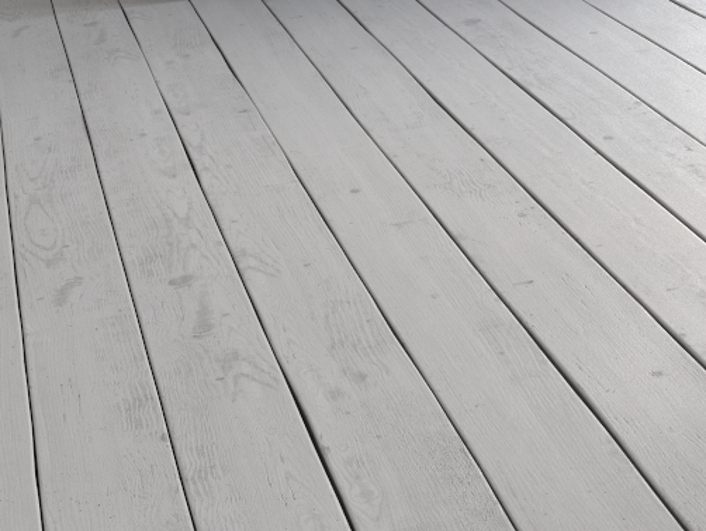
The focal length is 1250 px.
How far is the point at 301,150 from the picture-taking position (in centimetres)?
235

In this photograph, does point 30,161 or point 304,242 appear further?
point 30,161

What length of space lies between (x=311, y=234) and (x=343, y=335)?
1.05 ft

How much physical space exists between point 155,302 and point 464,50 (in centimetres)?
117

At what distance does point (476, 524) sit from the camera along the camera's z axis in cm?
142

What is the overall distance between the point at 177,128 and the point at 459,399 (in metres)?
1.07

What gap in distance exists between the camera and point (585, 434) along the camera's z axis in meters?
1.56

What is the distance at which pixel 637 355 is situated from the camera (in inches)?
67.0

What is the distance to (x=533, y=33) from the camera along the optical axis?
2848 mm

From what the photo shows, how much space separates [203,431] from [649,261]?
75 cm

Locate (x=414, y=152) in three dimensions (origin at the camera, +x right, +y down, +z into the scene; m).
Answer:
(0.11, -0.21, 2.32)

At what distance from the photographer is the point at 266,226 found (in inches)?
82.0

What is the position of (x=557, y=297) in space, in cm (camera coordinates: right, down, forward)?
(29, 5, 184)

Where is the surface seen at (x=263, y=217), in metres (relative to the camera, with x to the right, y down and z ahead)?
(-0.15, -0.08, 2.11)

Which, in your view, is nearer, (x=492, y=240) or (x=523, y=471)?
(x=523, y=471)

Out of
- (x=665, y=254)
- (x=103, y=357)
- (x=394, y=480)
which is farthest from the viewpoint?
(x=665, y=254)

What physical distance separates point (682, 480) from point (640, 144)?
95 centimetres

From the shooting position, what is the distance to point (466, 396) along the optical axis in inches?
64.4

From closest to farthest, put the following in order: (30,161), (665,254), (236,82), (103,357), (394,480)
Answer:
(394,480), (103,357), (665,254), (30,161), (236,82)

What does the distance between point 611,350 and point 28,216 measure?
1.04 metres

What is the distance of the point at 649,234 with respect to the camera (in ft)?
6.55

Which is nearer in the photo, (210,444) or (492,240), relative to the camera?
(210,444)

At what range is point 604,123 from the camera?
238cm
